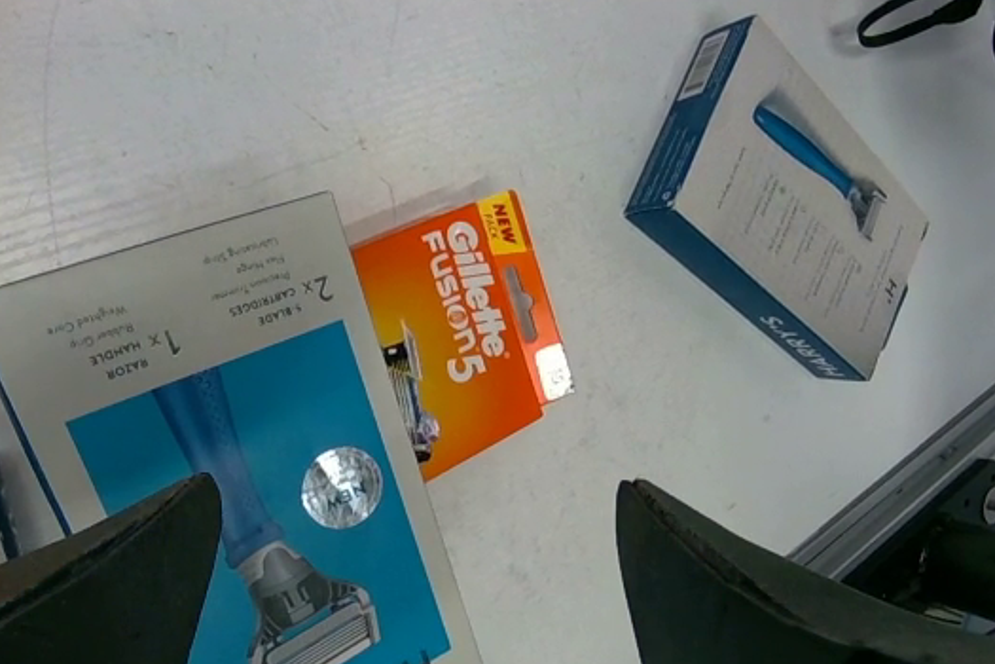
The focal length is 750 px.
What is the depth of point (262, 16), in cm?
28.2
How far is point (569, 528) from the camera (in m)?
0.383
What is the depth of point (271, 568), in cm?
24.6
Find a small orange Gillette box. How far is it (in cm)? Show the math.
Position in the image: (455, 291)
Opposite edges: (430, 218), (503, 436)
Apparent span = sqrt((503 - 430)^2 + (436 - 218)^2) = 230 px
Physical span: about 9.8 cm
Distance from the camera = focal length * physical span / apparent span = 750 * 9.8 / 230 = 32.0 cm
